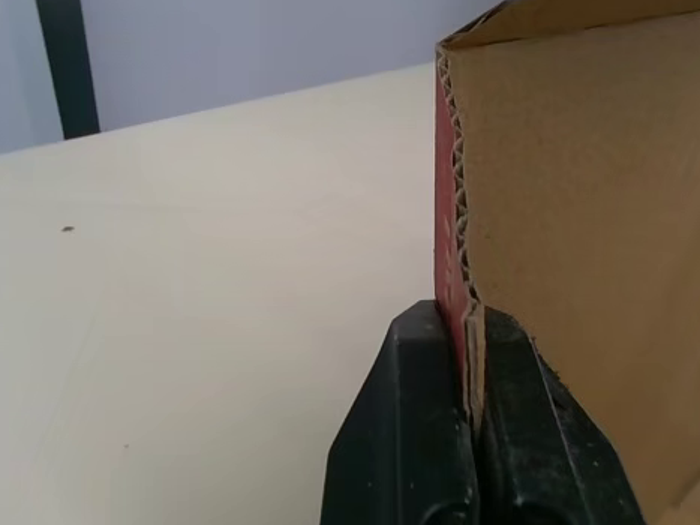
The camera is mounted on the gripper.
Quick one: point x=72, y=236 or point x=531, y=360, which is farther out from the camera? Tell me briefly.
In this photo, of point x=531, y=360 and point x=72, y=236, the more distant one is point x=72, y=236.
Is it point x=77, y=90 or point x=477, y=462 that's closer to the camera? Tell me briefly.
Between point x=77, y=90 and point x=477, y=462, the one that comes first in depth is point x=477, y=462.
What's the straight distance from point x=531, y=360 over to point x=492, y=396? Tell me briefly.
Straight-line distance, point x=531, y=360 to point x=492, y=396: 0.8 cm.
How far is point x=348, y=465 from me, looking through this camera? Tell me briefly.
Relative to the camera, point x=348, y=465 sits at a depth of 6.2 cm.
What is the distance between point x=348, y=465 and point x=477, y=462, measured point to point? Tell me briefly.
Point x=348, y=465 and point x=477, y=462 are 1.4 cm apart.
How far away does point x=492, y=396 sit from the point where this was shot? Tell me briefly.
From the viewpoint of this photo, point x=492, y=396 is 6.5 cm away.
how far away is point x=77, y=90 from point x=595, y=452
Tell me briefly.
The vector from point x=595, y=452 to point x=77, y=90 has a length of 72.5 cm.
